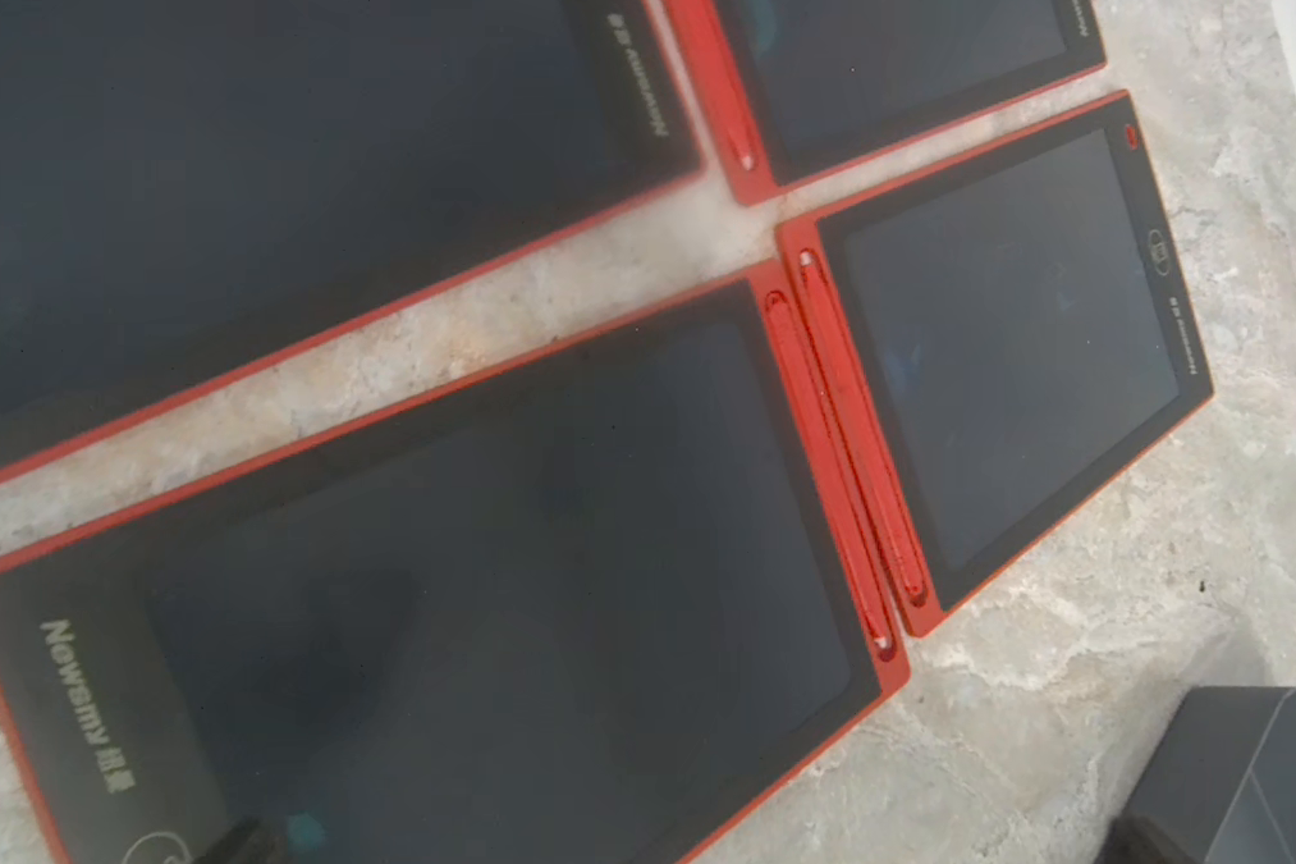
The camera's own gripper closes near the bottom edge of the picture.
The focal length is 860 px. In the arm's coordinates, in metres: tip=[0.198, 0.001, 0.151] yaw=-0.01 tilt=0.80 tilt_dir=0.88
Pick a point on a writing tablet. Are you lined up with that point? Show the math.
Writing tablet: at (482, 639)
Where the gripper would land if it went straight down: (392, 650)
Gap right in the picture ~ 0.022 m
Gap up in the picture ~ 0.001 m
Picture right, in the arm's axes = (cos(yaw), sin(yaw)) = (cos(-0.01), sin(-0.01)) = (1.000, -0.010)
Picture up, in the arm's axes = (-sin(yaw), cos(yaw)) = (0.010, 1.000)
Move = gap right * picture right + gap up * picture up = 0.022 * (1.000, -0.010) + 0.001 * (0.010, 1.000) = (0.022, 0.001) m
New position = tip + move = (0.198, 0.001) + (0.022, 0.001) = (0.220, 0.002) m
Length of the move = sqrt(0.022**2 + 0.001**2) = 0.022 m
Lined up (within 0.02 m)? 0.022 >= 0.02, so no
